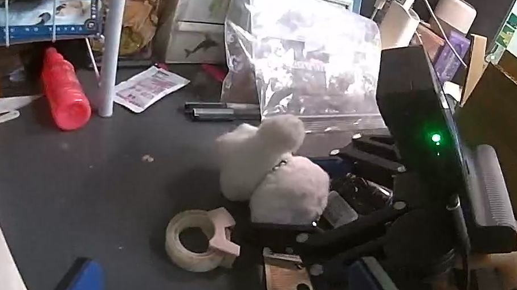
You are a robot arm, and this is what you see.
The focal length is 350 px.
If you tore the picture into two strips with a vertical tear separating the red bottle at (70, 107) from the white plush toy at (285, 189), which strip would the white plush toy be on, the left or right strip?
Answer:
right
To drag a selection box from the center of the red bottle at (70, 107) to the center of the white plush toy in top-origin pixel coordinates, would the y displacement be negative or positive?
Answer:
positive
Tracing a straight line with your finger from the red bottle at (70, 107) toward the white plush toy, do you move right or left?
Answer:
right
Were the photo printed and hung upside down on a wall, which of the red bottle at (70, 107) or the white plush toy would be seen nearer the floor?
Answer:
the red bottle
